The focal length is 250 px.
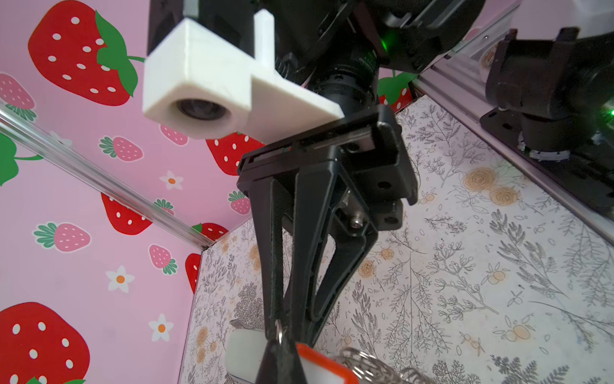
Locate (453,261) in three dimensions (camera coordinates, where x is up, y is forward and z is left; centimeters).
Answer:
(-8.7, 34.5, -19.1)

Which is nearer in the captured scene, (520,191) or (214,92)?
(214,92)

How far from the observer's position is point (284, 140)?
149mm

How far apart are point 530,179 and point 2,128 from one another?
95.4 centimetres

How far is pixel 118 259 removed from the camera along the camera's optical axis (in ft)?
1.830

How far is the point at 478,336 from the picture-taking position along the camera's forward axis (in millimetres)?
288

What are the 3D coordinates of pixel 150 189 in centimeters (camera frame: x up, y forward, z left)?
(0.6, 66.0, 44.0)

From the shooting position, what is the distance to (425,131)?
1.651 ft

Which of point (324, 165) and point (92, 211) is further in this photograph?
point (92, 211)

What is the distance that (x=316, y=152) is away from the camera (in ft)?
0.429

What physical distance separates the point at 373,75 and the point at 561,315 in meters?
0.288

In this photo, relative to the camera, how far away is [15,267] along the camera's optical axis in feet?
1.302

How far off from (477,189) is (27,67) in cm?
82.6

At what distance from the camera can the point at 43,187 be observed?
1.638 feet

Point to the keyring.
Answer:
(387, 376)

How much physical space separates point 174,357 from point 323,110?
0.672 m

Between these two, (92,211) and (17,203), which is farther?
(92,211)

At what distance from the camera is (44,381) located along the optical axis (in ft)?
1.167
